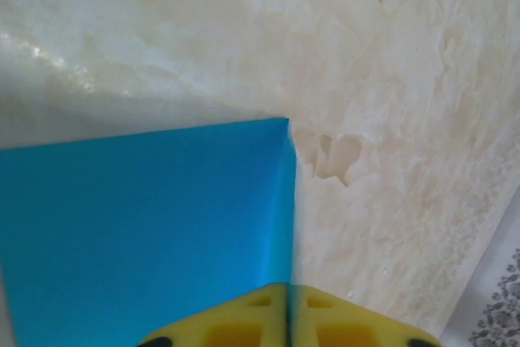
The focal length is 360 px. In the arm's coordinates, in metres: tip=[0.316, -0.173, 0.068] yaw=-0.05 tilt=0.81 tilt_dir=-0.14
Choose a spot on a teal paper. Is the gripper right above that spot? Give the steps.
Teal paper: at (131, 233)
Going straight down, the gripper lands at: (181, 217)
Error right in the picture ≈ -0.017 m
Error up in the picture ≈ 0.002 m
Picture right, in the arm's axes = (cos(yaw), sin(yaw)) = (cos(-0.05), sin(-0.05)) = (0.999, -0.050)
Picture up, in the arm's axes = (-sin(yaw), cos(yaw)) = (0.050, 0.999)
Move = error right × picture right + error up × picture up = -0.017 × (0.999, -0.050) + 0.002 × (0.050, 0.999) = (-0.017, 0.003) m
New position = tip + move = (0.316, -0.173) + (-0.017, 0.003) = (0.299, -0.170) m
Length of the move = √((-0.017)² + 0.003²) = 0.017 m
Lined up (within 0.02 m)? 0.017 < 0.02, so yes
